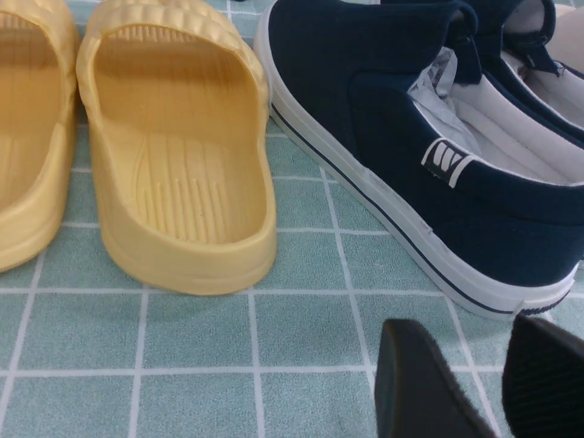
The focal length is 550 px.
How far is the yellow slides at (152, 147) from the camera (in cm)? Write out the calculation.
Real span: about 8.8 cm
Edges: (90, 152), (265, 140)
Apparent span = sqrt((265 - 90)^2 + (152 - 140)^2) = 175 px
Distance from the camera = focal length * real span / apparent span = 550 * 8.8 / 175 = 27.7 cm
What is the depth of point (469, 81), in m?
0.29
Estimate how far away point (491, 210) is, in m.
0.23
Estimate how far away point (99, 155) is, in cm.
26.1
